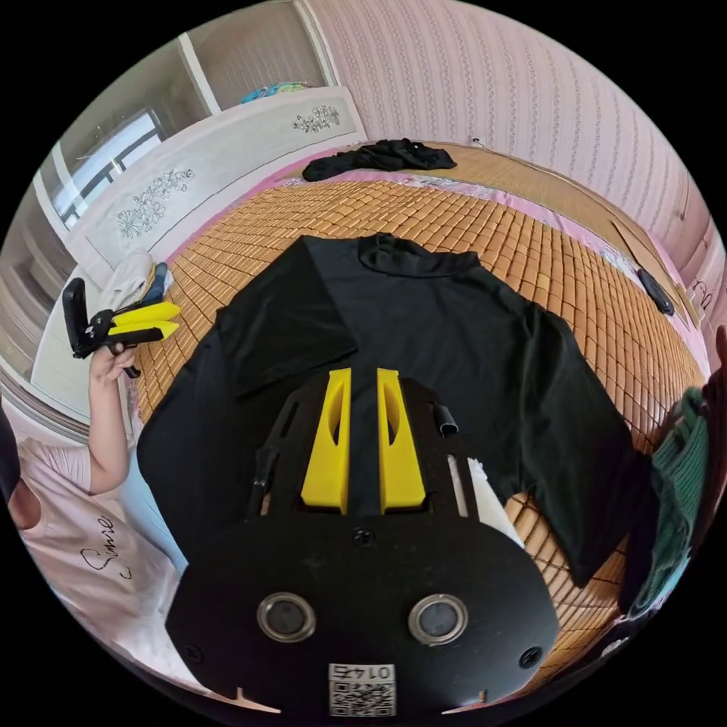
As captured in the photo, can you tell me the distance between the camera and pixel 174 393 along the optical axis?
1.066ft

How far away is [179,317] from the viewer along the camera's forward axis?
1.472 ft

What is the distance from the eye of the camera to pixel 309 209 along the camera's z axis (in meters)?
0.575

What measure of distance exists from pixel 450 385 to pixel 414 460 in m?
0.215

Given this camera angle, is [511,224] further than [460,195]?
No

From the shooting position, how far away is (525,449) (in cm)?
20.7

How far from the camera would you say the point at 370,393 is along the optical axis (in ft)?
0.900

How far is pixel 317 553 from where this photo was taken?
4.0 cm

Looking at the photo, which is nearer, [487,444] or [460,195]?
[487,444]

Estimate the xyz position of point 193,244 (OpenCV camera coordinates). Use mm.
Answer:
(-854, -628, 744)

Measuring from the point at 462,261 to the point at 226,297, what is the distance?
0.511 meters

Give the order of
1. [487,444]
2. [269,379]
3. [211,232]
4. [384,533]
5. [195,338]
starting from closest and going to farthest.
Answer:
[384,533]
[487,444]
[269,379]
[195,338]
[211,232]

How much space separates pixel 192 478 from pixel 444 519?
0.393 metres

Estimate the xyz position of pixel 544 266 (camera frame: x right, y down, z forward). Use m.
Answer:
(0.380, -0.222, 0.321)

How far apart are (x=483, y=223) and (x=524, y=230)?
0.390ft

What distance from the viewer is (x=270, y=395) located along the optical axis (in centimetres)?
29.1

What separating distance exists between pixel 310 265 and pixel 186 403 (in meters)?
0.361

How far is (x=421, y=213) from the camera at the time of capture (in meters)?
0.451

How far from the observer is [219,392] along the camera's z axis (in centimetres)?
30.9

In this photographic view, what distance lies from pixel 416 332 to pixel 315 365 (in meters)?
0.154

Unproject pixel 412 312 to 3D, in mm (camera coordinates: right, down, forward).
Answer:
(73, -91, 316)

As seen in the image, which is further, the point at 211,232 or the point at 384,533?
the point at 211,232

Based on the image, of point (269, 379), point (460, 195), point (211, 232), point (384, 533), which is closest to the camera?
point (384, 533)
